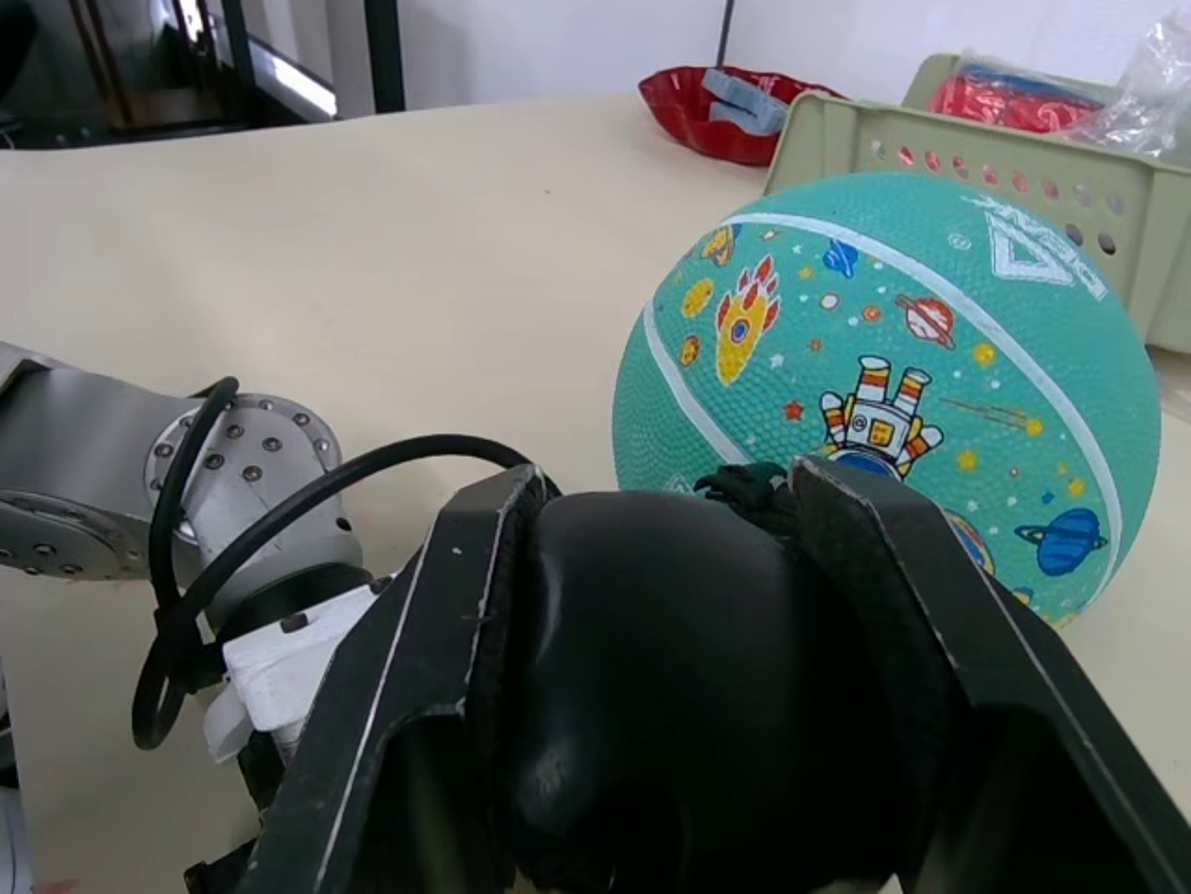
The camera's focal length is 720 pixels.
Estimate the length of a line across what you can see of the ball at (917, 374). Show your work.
Actual span ≈ 15.3 cm
Edges: (657, 293), (1156, 450)
Span in the image = √((1156 − 657)² + (450 − 293)²) = 523 px
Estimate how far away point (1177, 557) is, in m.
0.329
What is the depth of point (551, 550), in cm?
7.4
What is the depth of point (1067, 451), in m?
0.180
